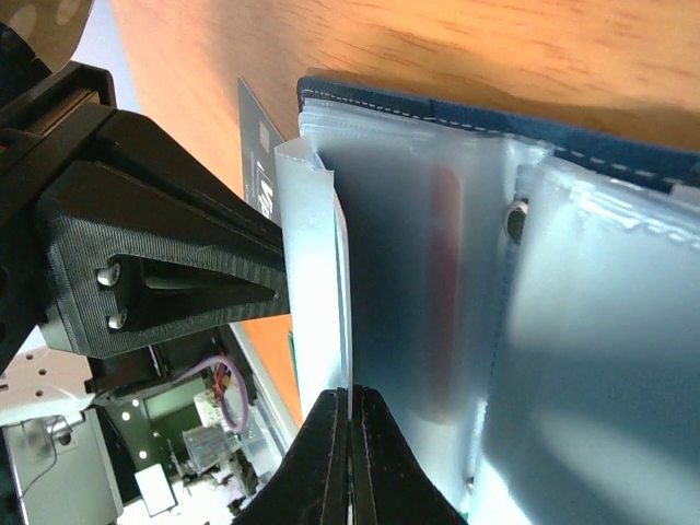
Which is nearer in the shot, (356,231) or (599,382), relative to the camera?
(599,382)

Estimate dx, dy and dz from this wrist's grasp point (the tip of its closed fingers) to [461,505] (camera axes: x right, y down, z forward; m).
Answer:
(0.029, 0.029, 0.014)

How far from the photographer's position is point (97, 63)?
0.553m

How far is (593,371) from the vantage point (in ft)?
0.202

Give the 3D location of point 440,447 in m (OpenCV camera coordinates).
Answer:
(0.024, 0.048, 0.108)

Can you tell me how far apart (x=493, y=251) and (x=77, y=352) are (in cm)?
13.1

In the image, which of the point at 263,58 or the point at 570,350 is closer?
the point at 570,350

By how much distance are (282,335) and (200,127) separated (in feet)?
0.455

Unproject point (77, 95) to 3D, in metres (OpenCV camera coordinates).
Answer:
(-0.089, -0.054, 0.140)

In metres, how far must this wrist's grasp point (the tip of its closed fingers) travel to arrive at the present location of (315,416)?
0.019

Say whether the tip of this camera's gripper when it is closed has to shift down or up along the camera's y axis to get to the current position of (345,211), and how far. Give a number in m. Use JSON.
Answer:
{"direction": "up", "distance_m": 0.045}

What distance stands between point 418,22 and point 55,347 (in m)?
0.139

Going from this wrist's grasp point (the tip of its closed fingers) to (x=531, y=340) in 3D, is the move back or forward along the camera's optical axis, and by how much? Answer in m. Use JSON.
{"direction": "back", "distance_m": 0.025}

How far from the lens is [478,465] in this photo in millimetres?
97

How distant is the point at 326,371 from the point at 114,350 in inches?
3.01

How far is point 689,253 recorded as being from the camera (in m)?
0.048

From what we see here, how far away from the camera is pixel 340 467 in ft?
0.215

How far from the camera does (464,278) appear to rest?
82mm

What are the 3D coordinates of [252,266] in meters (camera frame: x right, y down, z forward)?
(-0.028, 0.002, 0.127)

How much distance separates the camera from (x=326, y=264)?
10.1cm

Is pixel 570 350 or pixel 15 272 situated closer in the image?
pixel 570 350

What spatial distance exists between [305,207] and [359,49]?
0.037 m

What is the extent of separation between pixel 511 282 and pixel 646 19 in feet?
0.134

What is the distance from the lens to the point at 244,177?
21.3 cm

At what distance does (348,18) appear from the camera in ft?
0.308

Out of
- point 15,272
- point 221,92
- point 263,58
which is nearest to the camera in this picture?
point 15,272

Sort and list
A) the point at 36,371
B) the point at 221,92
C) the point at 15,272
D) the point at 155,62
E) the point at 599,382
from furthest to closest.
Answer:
the point at 36,371 > the point at 155,62 > the point at 221,92 > the point at 15,272 > the point at 599,382
